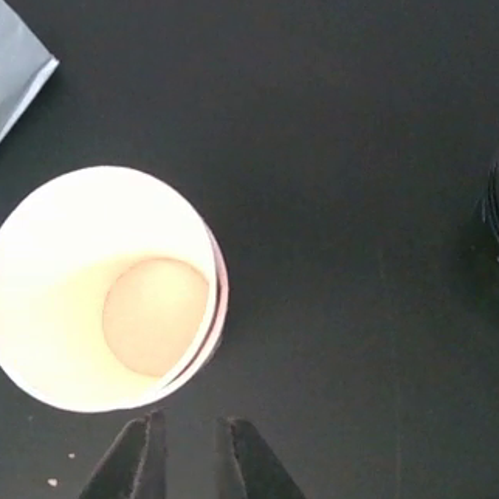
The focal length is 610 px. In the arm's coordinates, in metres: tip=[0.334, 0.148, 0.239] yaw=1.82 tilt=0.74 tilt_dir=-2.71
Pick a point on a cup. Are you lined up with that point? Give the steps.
Cup: at (104, 293)
Where the gripper would land if lowered straight down: (260, 418)
Gap right in the image ≈ -0.080 m
Gap up in the image ≈ 0.065 m
Image right, in the arm's axes = (cos(yaw), sin(yaw)) = (cos(1.82), sin(1.82)) = (-0.247, 0.969)
Image up, in the arm's axes = (-sin(yaw), cos(yaw)) = (-0.969, -0.247)
Move = gap right × image right + gap up × image up = -0.080 × (-0.247, 0.969) + 0.065 × (-0.969, -0.247) = (-0.043, -0.094) m
Target = tip + move = (0.334, 0.148) + (-0.043, -0.094) = (0.291, 0.054) m
Distance to move = √((-0.043)² + (-0.094)²) = 0.103 m
Lined up (within 0.02 m)? 0.103 ≥ 0.02, so no
